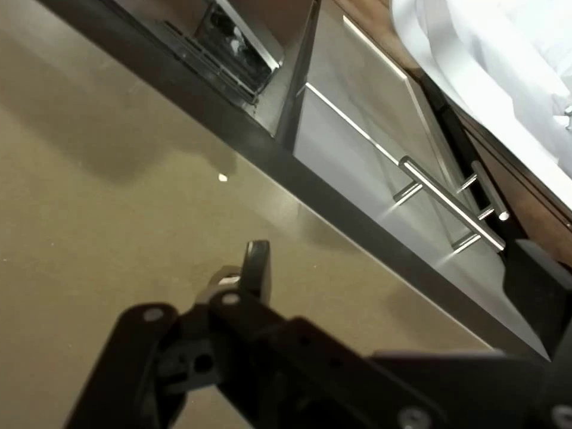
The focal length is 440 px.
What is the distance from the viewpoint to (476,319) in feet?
0.925

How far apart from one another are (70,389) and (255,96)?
0.261 metres

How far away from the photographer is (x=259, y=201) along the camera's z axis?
0.228 m

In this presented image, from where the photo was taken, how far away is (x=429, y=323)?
10.48 inches

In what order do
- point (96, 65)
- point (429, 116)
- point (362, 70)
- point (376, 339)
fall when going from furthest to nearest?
point (429, 116) → point (362, 70) → point (376, 339) → point (96, 65)

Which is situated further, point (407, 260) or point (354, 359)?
point (407, 260)

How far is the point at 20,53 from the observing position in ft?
0.645

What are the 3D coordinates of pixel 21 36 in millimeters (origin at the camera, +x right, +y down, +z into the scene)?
(-112, -76, 192)

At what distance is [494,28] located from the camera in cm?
51.3

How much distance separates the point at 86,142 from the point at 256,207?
8.8 centimetres

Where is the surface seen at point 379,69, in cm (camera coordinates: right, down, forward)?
(16.4, -25.4, 75.6)

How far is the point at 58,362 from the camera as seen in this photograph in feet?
1.066

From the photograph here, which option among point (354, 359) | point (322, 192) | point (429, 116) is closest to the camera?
point (354, 359)

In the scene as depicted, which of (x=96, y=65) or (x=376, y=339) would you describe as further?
(x=376, y=339)

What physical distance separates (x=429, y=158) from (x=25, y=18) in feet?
1.519

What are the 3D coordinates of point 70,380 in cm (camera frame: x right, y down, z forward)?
(-16.1, 12.4, 33.6)

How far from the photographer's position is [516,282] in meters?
0.149

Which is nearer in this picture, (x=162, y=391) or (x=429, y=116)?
(x=162, y=391)

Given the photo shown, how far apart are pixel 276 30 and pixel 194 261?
11.45 inches

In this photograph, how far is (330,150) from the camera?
332 millimetres

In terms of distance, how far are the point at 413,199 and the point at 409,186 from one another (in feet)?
0.136

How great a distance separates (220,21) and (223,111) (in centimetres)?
8.3

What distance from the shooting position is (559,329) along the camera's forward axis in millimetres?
125
